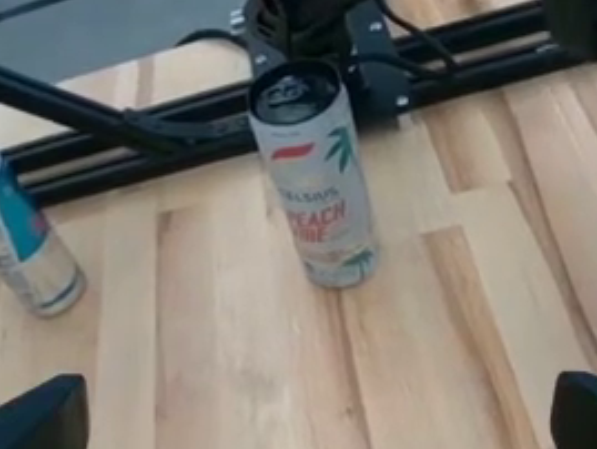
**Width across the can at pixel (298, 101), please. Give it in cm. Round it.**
5 cm

